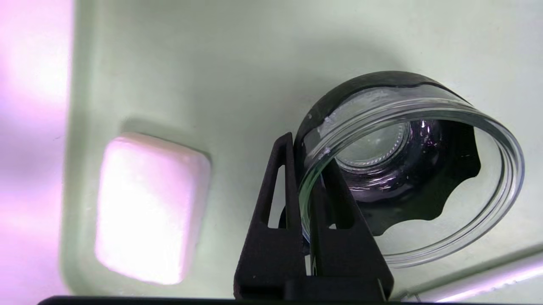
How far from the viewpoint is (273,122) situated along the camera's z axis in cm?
16.5

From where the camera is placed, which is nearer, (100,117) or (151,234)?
(151,234)

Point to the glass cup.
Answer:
(411, 170)

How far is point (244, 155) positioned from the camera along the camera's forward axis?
172 millimetres

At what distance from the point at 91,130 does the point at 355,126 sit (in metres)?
0.184

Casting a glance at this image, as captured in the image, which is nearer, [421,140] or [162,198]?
[421,140]

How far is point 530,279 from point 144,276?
0.738 feet

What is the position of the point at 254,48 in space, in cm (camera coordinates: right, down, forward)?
(-1.1, -6.1, 15.9)

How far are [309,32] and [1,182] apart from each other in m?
0.255

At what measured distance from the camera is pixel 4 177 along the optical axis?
8.29 inches

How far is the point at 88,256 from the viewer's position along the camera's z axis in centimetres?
20.8

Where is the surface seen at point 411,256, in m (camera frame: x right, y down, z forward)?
(0.075, 0.056, 0.149)

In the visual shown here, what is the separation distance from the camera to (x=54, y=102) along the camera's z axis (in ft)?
0.627

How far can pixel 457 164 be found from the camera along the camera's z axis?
0.347ft

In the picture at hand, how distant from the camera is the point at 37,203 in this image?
0.687 feet

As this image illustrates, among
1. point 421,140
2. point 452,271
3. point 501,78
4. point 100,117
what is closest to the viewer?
point 421,140

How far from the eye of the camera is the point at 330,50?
5.99 inches

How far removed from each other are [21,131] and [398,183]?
25.4 centimetres
